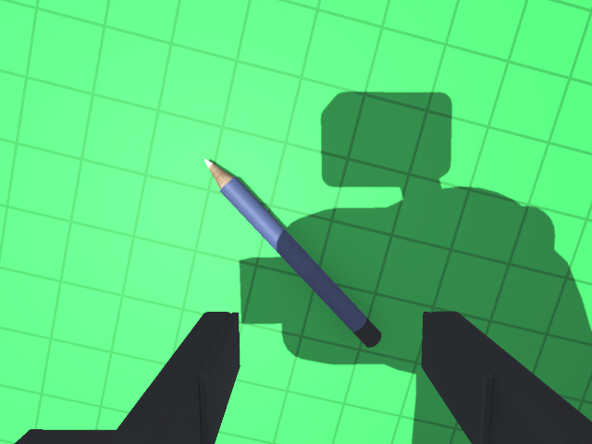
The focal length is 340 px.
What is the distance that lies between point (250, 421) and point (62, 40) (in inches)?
8.17

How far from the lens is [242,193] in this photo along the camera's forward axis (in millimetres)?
155

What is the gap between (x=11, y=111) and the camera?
15.8 centimetres

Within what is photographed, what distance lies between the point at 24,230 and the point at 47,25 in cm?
9.7

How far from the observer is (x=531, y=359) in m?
0.177

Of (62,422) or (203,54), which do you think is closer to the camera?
(203,54)

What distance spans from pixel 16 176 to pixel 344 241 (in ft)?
0.530

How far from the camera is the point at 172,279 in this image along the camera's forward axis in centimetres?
16.9

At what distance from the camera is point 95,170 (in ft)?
0.532

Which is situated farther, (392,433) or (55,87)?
(392,433)

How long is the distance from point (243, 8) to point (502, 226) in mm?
162

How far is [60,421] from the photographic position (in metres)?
0.177

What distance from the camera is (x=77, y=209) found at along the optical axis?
0.538ft

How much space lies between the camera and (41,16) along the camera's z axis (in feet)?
0.503

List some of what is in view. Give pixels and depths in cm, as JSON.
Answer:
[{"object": "pen", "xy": [295, 256], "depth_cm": 15.8}]

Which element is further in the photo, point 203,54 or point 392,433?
point 392,433

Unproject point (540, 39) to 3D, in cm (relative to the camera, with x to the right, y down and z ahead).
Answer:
(11.4, -8.5, 15.8)

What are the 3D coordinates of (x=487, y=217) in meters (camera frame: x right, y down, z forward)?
(0.095, -0.002, 0.168)
